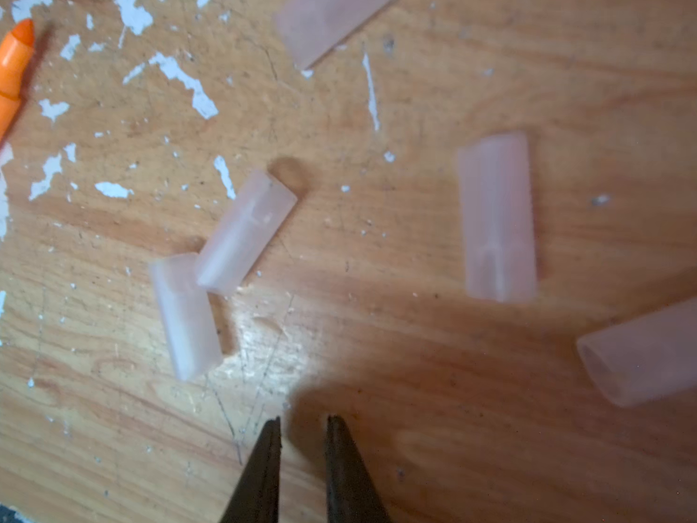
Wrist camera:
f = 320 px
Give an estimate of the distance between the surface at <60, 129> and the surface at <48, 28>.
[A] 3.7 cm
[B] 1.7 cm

A

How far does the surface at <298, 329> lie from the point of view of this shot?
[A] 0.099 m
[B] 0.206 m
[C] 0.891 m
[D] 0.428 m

A

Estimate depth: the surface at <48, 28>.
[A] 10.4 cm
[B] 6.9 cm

A

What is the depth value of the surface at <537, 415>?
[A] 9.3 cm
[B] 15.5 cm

A

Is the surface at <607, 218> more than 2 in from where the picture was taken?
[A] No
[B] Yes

B

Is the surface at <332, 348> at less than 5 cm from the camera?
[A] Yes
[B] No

B

